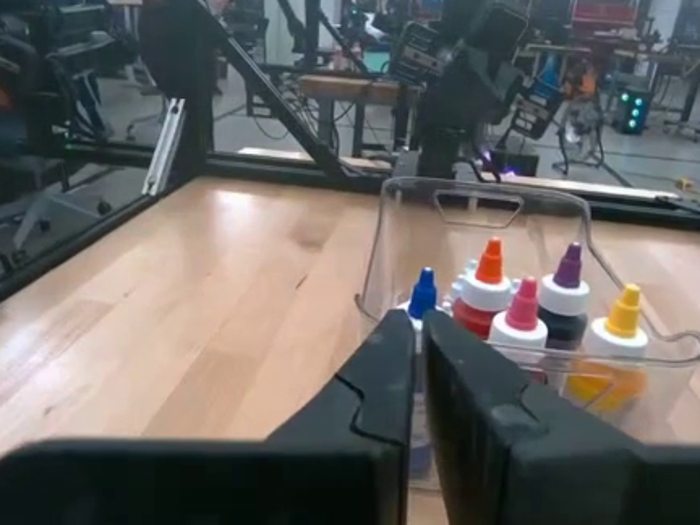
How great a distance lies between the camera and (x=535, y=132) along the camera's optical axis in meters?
0.582

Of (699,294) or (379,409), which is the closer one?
(379,409)

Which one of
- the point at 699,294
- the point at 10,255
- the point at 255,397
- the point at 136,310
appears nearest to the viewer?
the point at 255,397

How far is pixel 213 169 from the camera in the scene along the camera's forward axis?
788 millimetres

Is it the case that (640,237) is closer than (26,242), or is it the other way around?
(26,242)

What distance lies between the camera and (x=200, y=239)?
1.897ft

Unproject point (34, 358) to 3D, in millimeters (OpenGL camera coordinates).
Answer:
(-222, -68, -371)

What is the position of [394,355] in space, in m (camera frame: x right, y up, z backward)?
(0.007, -0.015, -0.083)

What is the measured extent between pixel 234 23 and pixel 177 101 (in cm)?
13.8

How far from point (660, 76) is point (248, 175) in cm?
520.1

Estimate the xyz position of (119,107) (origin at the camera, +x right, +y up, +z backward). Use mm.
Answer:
(-381, 256, -866)

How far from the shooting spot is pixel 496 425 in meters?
0.066

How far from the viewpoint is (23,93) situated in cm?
74.5

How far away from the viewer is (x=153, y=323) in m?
0.422

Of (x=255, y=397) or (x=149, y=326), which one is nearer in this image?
(x=255, y=397)

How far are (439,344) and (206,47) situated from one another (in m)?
0.736

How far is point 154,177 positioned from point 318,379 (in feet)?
1.496

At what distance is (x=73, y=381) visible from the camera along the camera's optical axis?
1.155 feet

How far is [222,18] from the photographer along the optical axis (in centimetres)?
72.3

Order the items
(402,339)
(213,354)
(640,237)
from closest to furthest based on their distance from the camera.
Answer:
(402,339)
(213,354)
(640,237)

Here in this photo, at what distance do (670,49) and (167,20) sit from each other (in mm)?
5267

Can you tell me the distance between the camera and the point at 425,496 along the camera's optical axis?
0.945 ft

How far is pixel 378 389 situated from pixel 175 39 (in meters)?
0.762
